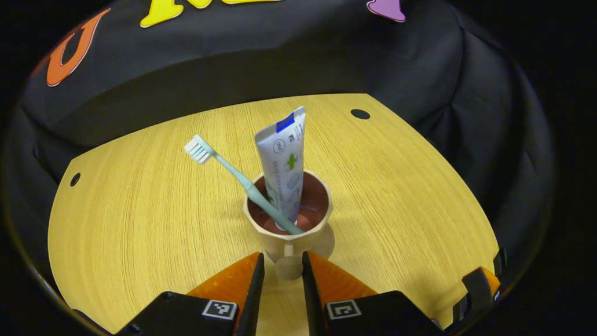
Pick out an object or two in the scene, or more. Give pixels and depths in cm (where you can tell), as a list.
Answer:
- table [149,229]: 21.5 cm
- toothpaste [284,162]
- cup [288,232]
- toothbrush [230,171]
- coaster [322,245]: 23.4 cm

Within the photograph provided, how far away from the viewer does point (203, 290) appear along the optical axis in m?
0.074

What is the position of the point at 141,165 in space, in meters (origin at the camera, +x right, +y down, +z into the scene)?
(-0.356, -0.017, 0.312)

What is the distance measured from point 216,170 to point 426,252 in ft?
1.358

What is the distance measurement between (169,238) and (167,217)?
0.147ft

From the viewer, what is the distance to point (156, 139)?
0.377 metres

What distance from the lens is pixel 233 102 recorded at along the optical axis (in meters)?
0.450

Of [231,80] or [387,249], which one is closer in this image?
[387,249]

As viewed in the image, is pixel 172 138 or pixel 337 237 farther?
pixel 172 138

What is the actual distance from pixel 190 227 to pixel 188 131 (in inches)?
11.65

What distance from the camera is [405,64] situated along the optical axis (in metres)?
0.458

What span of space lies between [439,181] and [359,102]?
1.240 feet

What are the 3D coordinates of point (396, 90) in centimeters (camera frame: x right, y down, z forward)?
(36.0, -32.7, 55.3)

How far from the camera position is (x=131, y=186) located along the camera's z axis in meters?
0.267

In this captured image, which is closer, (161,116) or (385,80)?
(161,116)

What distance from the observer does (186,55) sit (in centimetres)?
29.2

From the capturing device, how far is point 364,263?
21.8 centimetres

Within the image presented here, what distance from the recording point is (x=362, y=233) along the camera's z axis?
25.3 cm
